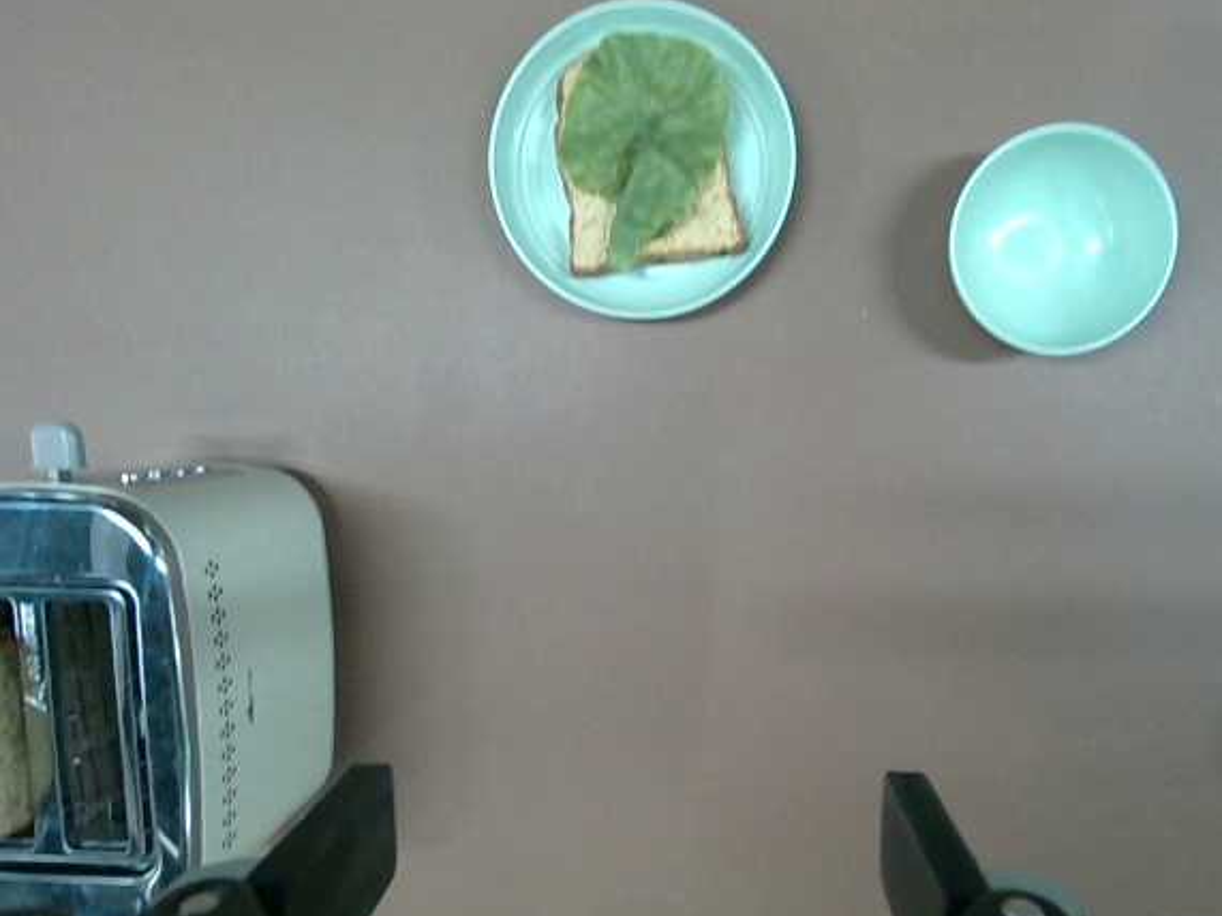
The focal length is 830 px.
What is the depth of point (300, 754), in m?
0.546
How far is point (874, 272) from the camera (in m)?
0.553
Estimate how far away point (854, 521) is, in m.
0.575
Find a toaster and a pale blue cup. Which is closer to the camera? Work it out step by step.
Toaster: at (167, 606), depth ≈ 41.9 cm
Pale blue cup: at (1062, 221), depth ≈ 52.8 cm
Compare the depths: 41.9 < 52.8
Closer: toaster
